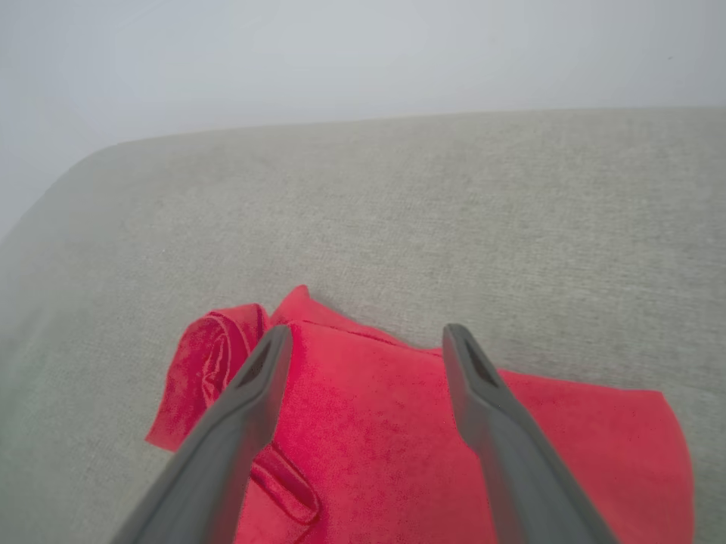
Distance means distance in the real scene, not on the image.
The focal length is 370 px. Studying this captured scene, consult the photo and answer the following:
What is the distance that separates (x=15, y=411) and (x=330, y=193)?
31.0 centimetres

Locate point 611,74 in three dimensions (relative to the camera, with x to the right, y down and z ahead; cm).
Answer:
(27.5, -21.9, 40.4)

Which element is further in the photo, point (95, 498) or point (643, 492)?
point (95, 498)

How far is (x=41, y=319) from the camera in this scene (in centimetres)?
33.8

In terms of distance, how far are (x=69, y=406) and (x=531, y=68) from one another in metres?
0.552

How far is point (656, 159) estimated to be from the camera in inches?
9.40

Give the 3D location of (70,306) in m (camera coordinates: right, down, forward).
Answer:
(-0.267, 0.031, 0.332)

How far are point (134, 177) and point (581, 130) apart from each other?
491 mm

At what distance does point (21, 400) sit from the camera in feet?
0.950

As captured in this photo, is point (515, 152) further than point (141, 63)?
No

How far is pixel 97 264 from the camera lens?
1.174 feet

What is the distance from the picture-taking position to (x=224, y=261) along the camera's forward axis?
0.294 meters

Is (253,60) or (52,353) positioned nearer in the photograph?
(52,353)

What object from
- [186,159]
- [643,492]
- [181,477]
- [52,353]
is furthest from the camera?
[186,159]

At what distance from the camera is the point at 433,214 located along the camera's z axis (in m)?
0.259

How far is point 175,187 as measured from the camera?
0.403 metres

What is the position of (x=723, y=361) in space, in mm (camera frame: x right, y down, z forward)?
(159, 40, 161)

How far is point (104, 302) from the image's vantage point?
316 millimetres

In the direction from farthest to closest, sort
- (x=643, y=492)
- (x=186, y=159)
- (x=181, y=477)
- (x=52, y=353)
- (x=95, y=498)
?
1. (x=186, y=159)
2. (x=52, y=353)
3. (x=95, y=498)
4. (x=643, y=492)
5. (x=181, y=477)

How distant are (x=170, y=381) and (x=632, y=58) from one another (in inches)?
20.28

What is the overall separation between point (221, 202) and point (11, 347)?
23.8cm

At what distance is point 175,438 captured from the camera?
174 mm

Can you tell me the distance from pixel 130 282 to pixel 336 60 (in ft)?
1.225
